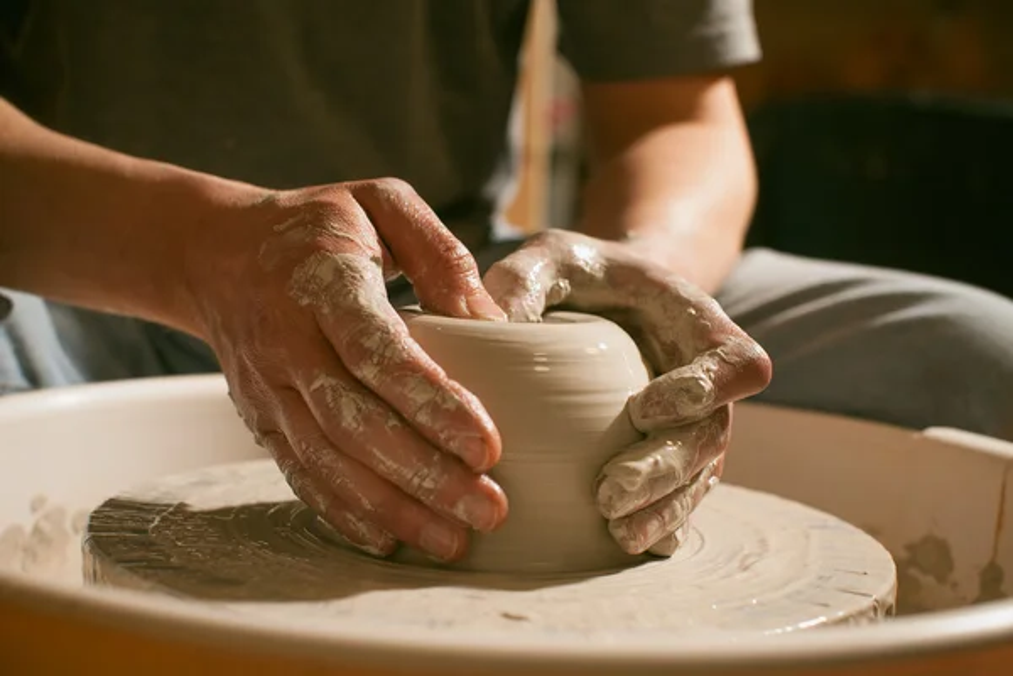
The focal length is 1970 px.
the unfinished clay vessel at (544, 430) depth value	0.869 m
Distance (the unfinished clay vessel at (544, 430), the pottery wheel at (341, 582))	0.112 m
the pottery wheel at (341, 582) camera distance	0.836 m
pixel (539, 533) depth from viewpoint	0.868 m
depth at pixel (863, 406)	1.183 m
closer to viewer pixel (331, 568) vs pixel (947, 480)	pixel (331, 568)
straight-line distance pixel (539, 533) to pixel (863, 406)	0.376 m
